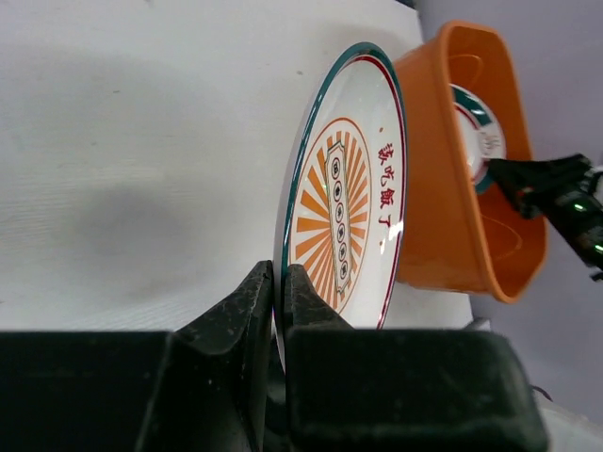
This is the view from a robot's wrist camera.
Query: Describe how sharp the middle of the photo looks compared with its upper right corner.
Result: The middle is fairly sharp, while the upper right corner is blurrier.
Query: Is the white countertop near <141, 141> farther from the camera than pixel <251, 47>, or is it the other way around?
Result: pixel <251, 47>
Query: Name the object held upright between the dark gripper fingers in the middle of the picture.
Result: A decorated plate
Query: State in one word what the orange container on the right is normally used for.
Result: Storage
